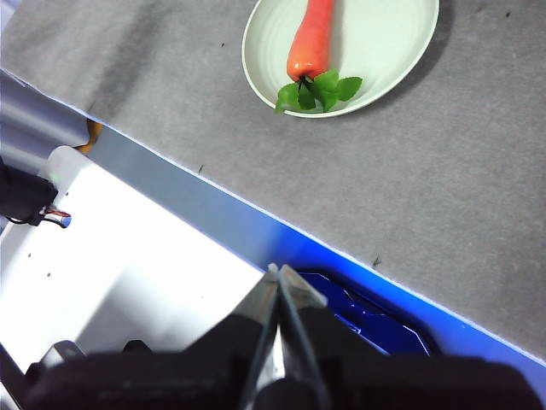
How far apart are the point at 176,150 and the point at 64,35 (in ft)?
1.078

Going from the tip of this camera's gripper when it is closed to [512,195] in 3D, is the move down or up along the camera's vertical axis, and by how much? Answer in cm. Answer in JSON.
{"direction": "up", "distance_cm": 3.3}

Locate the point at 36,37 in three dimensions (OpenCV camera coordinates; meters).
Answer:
(-0.399, -0.273, 0.630)

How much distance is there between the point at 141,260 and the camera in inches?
16.25

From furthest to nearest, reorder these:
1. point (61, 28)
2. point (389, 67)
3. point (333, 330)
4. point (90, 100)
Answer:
point (61, 28)
point (90, 100)
point (389, 67)
point (333, 330)

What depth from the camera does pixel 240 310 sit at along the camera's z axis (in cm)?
9.8

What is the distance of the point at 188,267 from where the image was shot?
0.387m

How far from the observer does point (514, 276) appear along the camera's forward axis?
0.287 m

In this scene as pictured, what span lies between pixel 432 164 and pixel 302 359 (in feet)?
0.925

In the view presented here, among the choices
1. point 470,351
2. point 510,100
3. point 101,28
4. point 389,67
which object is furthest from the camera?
point 470,351

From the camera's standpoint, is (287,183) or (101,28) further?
(101,28)

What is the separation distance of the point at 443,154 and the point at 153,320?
31.5cm

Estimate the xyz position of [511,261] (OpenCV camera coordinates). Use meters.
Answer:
(0.173, 0.043, 0.290)

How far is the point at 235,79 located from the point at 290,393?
40.9cm

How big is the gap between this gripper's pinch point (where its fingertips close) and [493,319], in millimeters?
226

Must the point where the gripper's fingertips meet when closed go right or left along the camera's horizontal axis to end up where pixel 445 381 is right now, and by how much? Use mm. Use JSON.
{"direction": "right", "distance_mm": 23}

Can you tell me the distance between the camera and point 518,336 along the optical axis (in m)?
0.276

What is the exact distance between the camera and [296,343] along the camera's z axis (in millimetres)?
94

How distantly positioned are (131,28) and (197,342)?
56.0cm

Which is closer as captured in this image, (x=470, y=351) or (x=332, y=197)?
(x=332, y=197)

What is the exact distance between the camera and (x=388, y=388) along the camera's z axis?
53 mm

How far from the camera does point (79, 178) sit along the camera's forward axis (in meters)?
0.485

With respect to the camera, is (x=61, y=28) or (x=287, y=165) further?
(x=61, y=28)

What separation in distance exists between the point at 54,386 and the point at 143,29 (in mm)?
563

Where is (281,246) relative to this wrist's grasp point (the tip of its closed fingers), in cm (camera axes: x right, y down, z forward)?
(0.6, 9.5, 95.7)

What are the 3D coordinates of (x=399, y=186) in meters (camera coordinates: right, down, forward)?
(0.105, -0.015, 0.337)

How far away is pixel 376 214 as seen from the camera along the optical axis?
0.338 meters
